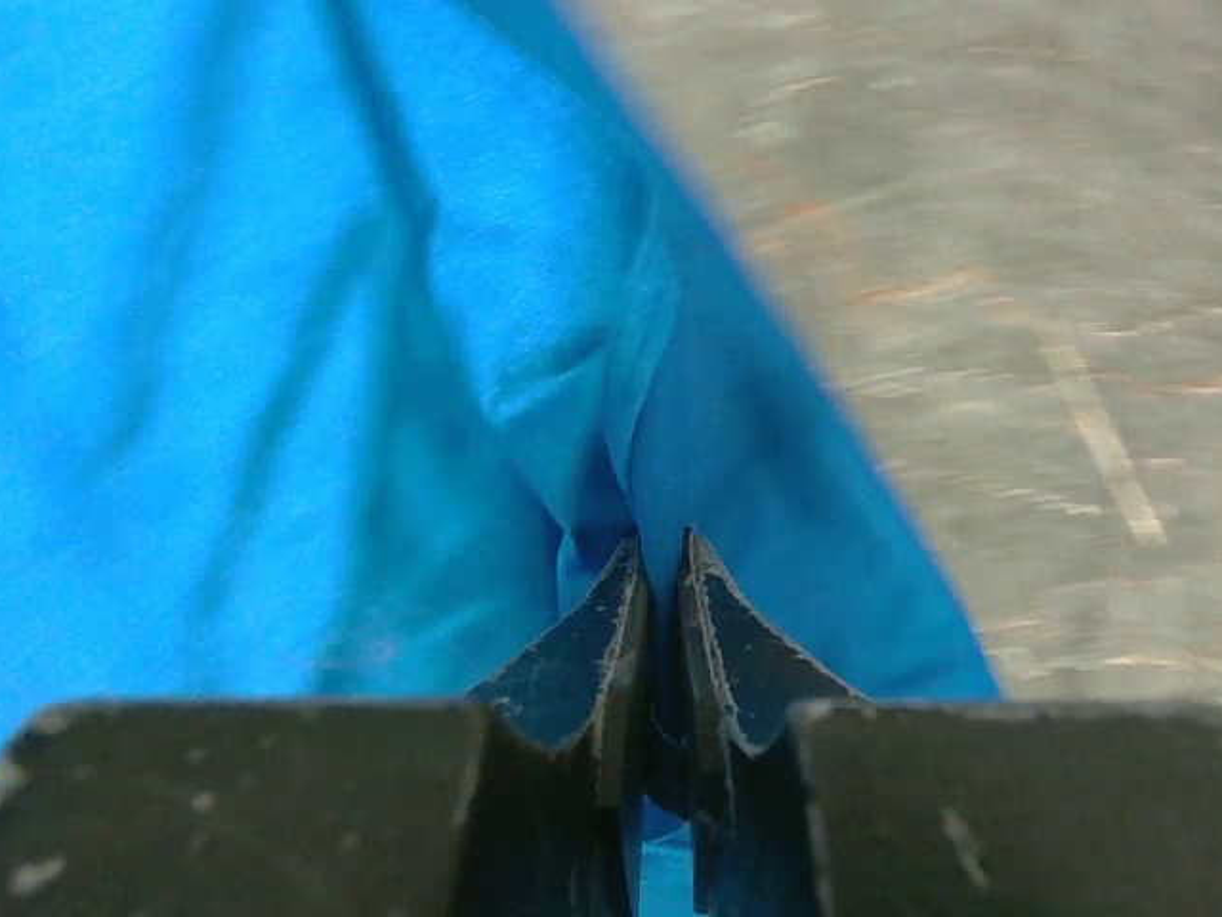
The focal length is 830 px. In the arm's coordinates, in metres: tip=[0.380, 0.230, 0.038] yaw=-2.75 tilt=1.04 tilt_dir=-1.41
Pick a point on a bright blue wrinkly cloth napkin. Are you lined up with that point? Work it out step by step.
Bright blue wrinkly cloth napkin: pixel (325, 339)
Spot straight below the gripper: (622, 553)
Error right in the image ≈ -0.059 m
Error up in the image ≈ 0.040 m
Image right, in the arm's axes = (cos(yaw), sin(yaw)) = (cos(-2.75), sin(-2.75)) = (-0.924, -0.382)
Image up, in the arm's axes = (-sin(yaw), cos(yaw)) = (0.382, -0.924)
Move = error right × image right + error up × image up = -0.059 × (-0.924, -0.382) + 0.040 × (0.382, -0.924) = (0.070, -0.014) m
Goal = tip + move = (0.380, 0.230) + (0.070, -0.014) = (0.450, 0.216) m
Distance to move = √(0.070² + (-0.014)²) = 0.071 m
Lined up (within 0.02 m)? 0.071 ≥ 0.02, so no
